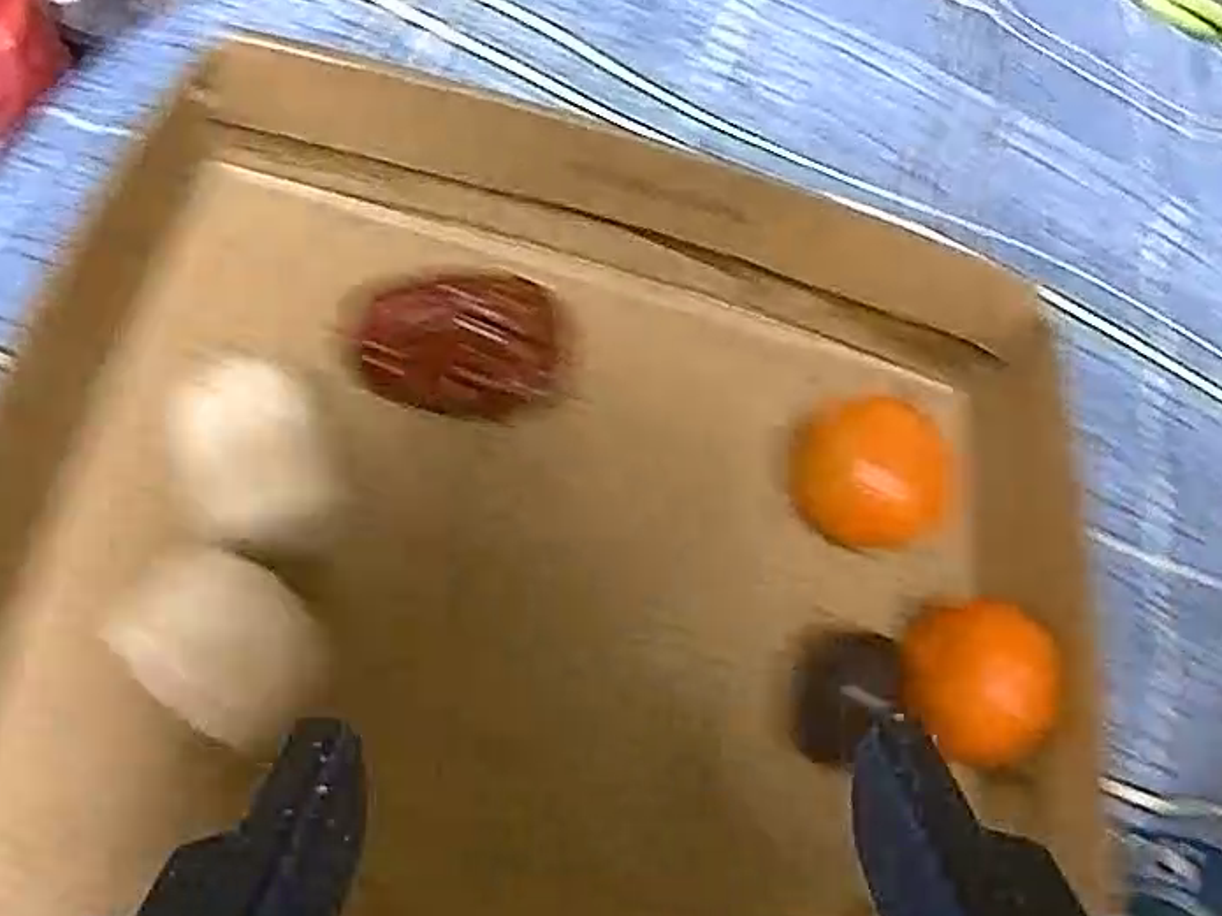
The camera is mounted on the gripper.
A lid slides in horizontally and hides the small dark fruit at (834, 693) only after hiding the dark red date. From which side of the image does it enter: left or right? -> left
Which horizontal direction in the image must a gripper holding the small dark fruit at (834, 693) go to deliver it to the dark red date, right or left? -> left
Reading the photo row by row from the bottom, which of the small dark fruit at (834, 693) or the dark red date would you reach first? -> the small dark fruit
